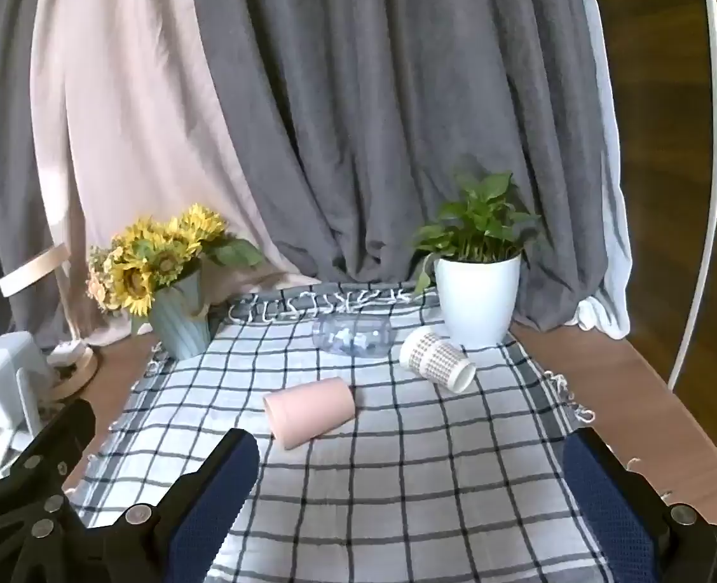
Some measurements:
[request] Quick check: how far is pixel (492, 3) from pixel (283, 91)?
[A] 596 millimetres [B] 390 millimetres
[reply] B
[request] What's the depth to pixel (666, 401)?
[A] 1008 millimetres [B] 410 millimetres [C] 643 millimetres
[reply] B
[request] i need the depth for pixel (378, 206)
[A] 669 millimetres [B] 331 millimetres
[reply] A
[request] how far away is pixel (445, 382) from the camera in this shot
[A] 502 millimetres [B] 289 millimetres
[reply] A
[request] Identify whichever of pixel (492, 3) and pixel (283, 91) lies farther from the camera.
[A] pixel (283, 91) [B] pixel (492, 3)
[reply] A
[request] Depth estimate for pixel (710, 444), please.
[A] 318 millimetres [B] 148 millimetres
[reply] A
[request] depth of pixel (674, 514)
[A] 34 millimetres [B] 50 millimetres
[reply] B
